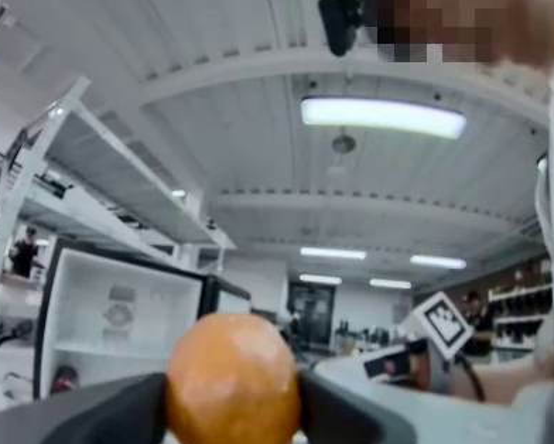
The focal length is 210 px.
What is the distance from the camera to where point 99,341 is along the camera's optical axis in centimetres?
42.9

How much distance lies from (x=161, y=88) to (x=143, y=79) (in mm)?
307

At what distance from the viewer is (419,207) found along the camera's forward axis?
2.88m

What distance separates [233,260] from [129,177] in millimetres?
4320

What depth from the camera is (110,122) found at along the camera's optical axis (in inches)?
100.62

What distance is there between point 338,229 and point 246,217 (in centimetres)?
169.9

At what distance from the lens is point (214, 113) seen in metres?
1.93

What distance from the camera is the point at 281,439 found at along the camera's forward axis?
0.06 m

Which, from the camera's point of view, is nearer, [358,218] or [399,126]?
[399,126]

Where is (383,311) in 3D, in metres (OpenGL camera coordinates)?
(3.081, -2.359, -5.512)

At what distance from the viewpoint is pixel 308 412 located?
6.9cm

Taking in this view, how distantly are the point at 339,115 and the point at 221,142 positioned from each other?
1.31 metres

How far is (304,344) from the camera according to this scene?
196.80 inches

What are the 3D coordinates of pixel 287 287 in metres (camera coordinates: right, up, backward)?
(0.312, -1.696, -5.426)

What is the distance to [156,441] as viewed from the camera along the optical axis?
0.05 m

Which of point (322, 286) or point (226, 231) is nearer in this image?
point (226, 231)

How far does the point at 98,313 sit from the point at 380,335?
6540 mm

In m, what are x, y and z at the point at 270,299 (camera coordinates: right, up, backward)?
(-0.113, -1.841, -4.917)

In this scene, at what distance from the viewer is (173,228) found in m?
1.90

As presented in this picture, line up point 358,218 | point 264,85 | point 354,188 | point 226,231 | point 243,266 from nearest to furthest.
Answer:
point 264,85
point 354,188
point 358,218
point 226,231
point 243,266

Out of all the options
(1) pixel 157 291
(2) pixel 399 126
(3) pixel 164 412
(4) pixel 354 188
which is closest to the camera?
(3) pixel 164 412

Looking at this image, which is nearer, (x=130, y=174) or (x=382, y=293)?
(x=130, y=174)

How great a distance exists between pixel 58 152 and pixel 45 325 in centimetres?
114.6
